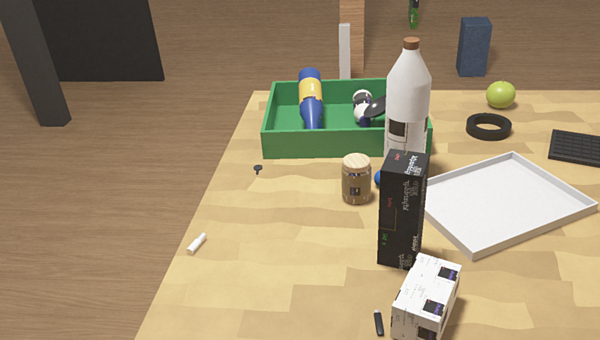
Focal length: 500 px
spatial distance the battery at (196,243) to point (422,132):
0.504 m
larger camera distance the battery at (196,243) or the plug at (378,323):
the battery
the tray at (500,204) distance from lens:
1.020 m
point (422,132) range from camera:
1.035 m
